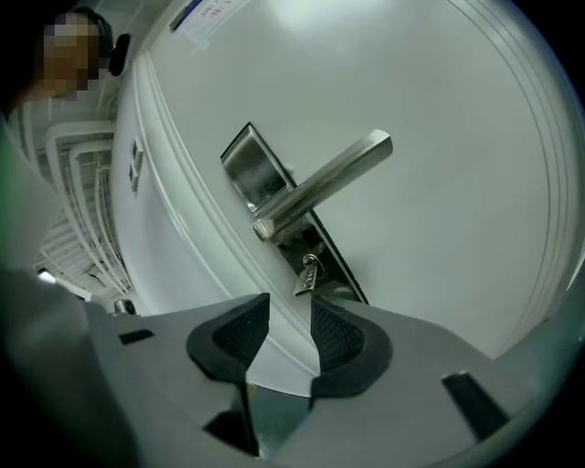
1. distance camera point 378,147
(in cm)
Roughly 6.7 centimetres.
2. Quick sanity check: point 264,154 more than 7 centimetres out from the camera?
yes
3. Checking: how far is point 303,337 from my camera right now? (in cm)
Its depth is about 24.6 centimetres.
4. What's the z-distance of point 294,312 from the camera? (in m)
It's 0.238 metres away.
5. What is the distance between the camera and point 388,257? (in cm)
15.0 centimetres, roughly.
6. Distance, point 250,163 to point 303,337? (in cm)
Around 33.1 centimetres.
